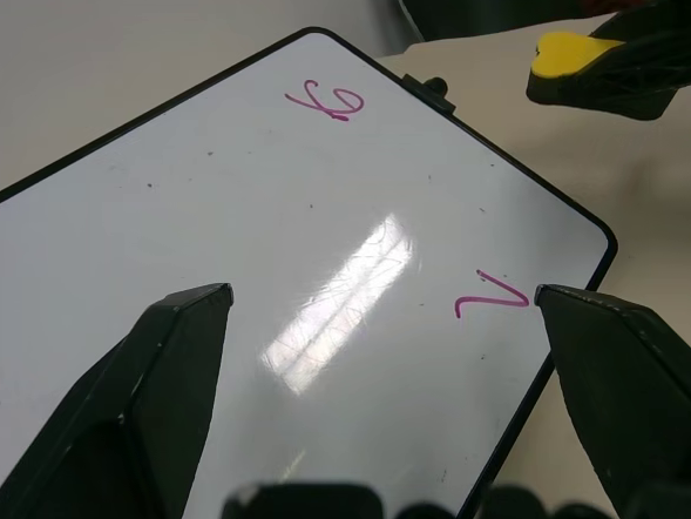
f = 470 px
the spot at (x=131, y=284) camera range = 0.162 metres
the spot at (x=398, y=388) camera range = 0.164 metres
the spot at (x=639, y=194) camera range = 0.252 metres
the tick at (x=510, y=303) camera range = 0.191 metres
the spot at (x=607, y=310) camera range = 0.079 metres
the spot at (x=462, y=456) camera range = 0.155 metres
